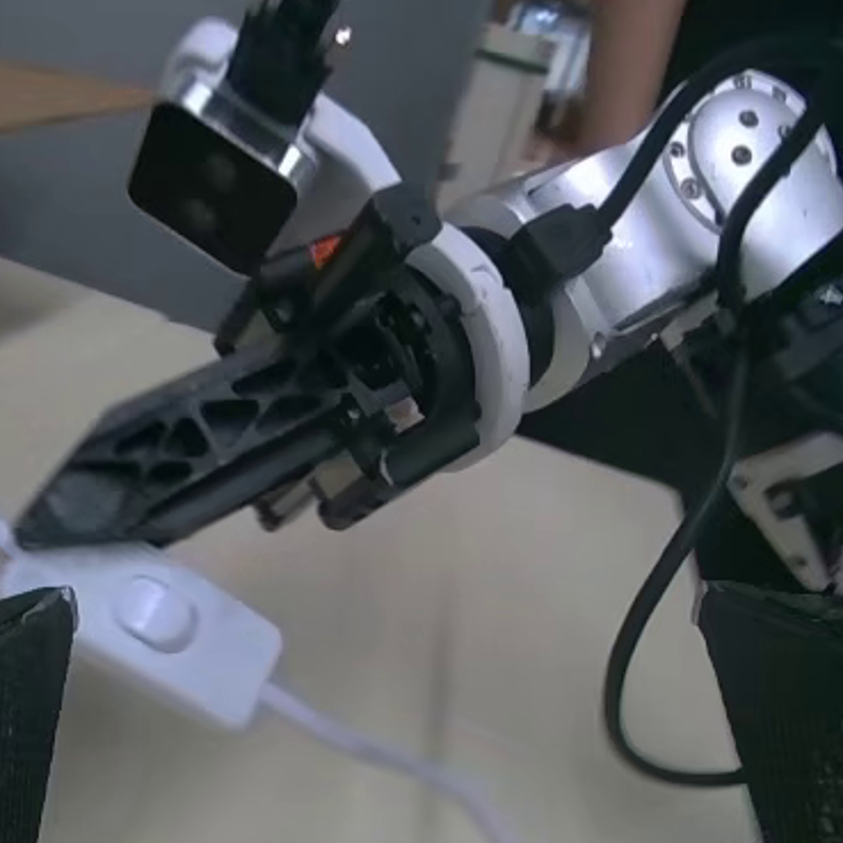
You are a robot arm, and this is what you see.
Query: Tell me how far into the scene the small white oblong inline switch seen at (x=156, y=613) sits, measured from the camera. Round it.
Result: ~17 centimetres
